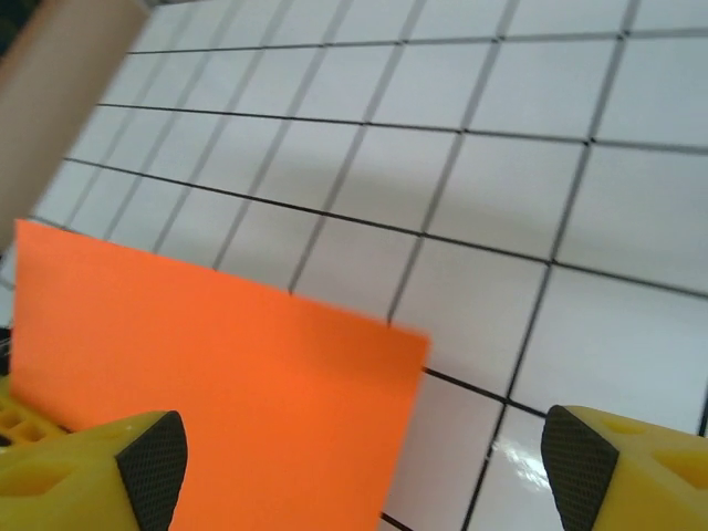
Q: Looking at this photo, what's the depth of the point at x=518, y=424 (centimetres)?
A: 27.5 centimetres
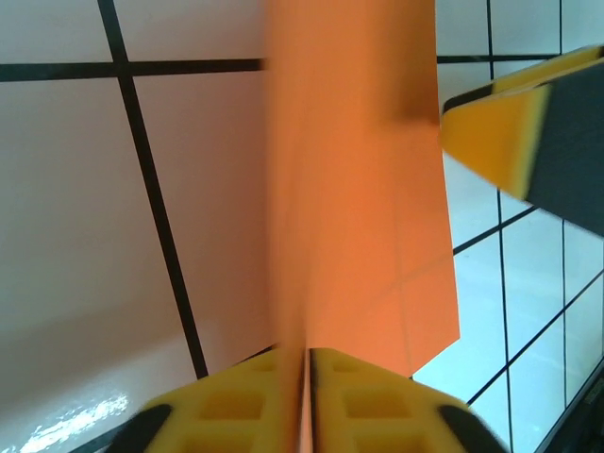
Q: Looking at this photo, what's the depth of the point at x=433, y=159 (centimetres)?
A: 18.5 centimetres
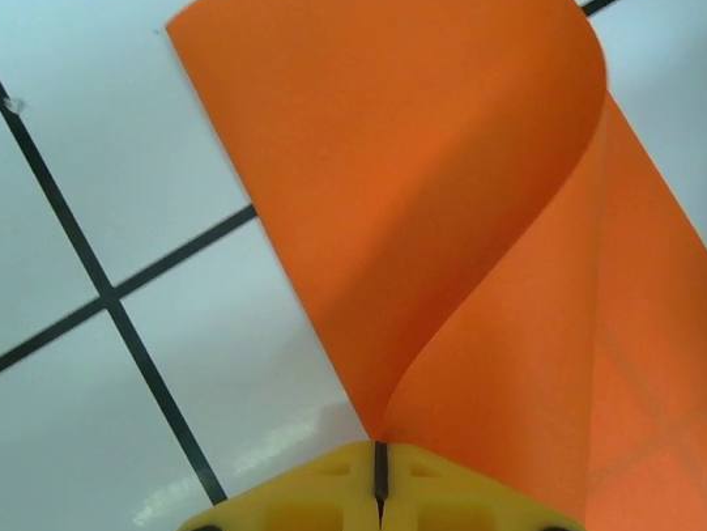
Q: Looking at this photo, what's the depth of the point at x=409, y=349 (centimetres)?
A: 12.6 centimetres
